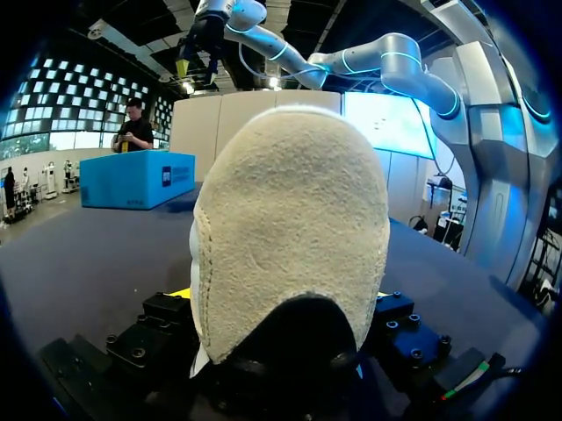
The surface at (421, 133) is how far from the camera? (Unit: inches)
roughly 53.0in
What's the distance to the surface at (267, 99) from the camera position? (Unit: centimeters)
roughly 203.4cm
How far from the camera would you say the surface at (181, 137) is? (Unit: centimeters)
roughly 227.1cm
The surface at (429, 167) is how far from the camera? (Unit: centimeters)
roughly 215.1cm
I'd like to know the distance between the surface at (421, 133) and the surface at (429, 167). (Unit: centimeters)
roughly 122.3cm
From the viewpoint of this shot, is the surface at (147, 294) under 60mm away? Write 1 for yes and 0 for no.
0
